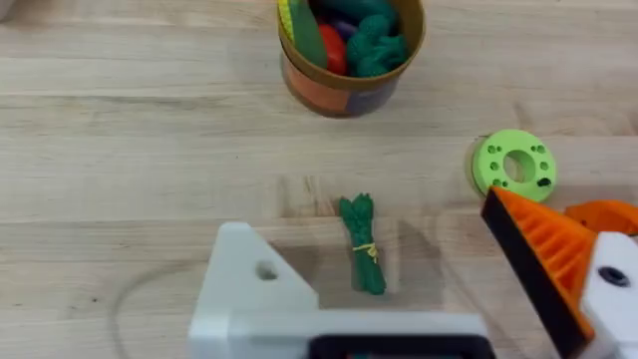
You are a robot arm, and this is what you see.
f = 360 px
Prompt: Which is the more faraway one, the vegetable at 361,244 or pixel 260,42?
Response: Pixel 260,42.

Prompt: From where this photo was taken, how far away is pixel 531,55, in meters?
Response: 0.458 m.

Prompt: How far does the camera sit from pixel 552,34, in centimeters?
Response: 46.9 cm.

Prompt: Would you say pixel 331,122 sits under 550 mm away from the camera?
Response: Yes.

